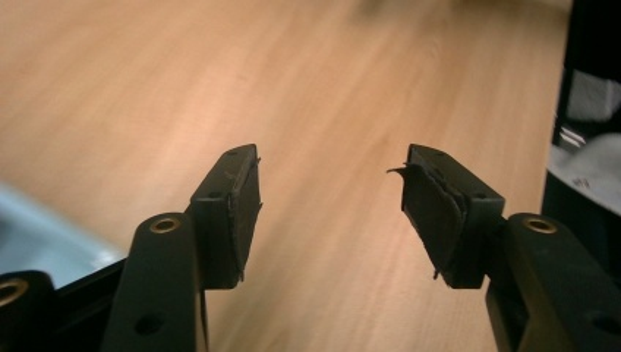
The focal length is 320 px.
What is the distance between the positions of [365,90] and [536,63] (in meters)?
0.175

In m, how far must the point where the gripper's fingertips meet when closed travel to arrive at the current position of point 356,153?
0.111

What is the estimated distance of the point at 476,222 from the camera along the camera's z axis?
0.254ft

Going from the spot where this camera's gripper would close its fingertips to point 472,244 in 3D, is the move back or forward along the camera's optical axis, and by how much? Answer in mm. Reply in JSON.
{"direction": "back", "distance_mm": 32}

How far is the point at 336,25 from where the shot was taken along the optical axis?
0.272 m

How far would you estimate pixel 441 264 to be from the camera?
0.086 metres

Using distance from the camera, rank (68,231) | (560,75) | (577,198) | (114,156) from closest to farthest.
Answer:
(68,231), (114,156), (577,198), (560,75)

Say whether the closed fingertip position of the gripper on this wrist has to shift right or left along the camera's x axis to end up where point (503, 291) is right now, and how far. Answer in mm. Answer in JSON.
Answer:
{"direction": "right", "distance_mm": 35}

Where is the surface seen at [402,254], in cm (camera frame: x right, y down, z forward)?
(5.5, 4.7, 19.3)

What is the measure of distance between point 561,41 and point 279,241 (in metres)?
0.336

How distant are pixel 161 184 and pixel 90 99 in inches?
3.16

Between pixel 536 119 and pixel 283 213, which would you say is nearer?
pixel 283 213

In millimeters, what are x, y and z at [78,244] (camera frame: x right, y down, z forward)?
(-124, 36, 168)

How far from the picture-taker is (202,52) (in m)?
0.237

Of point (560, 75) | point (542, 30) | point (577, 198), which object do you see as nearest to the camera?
point (577, 198)

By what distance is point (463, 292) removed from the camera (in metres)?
0.189

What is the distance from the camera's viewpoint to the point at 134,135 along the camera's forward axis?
20.0 cm

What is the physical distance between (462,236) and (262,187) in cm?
13.7

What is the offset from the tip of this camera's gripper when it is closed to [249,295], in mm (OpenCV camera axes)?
(-43, 62, 59)

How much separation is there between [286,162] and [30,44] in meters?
0.195

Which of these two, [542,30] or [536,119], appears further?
[542,30]

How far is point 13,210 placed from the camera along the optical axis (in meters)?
0.171

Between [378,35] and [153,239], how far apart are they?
26.3 cm

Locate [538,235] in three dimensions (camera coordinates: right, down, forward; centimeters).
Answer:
(4.9, 1.3, 6.8)

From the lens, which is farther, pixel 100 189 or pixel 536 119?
pixel 536 119

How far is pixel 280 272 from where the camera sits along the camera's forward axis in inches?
7.00

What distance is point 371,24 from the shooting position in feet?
0.917
